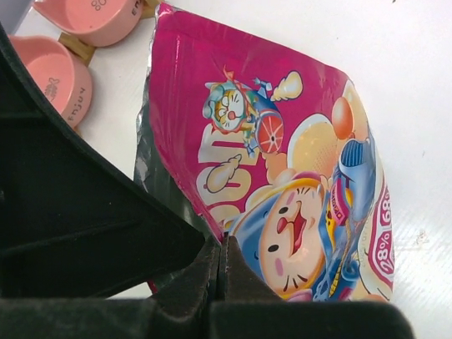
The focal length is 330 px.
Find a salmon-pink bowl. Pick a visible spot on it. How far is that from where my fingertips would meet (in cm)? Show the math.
Where the fingertips would meet: at (223, 243), depth ≈ 14.9 cm
Salmon-pink bowl: at (62, 77), depth ≈ 44.3 cm
Ahead = object depth - fingertip depth = 44.3 - 14.9 = 29.4 cm
Right of the fingertips ≈ -23.1 cm
Down from the fingertips ≈ -18.7 cm
Total distance = √(ahead² + right² + down²) = √(29.4² + (-23.1)² + (-18.7)²) = 41.8 cm
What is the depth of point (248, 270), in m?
0.10
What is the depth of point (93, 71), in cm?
46.4
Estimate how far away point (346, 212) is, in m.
0.22
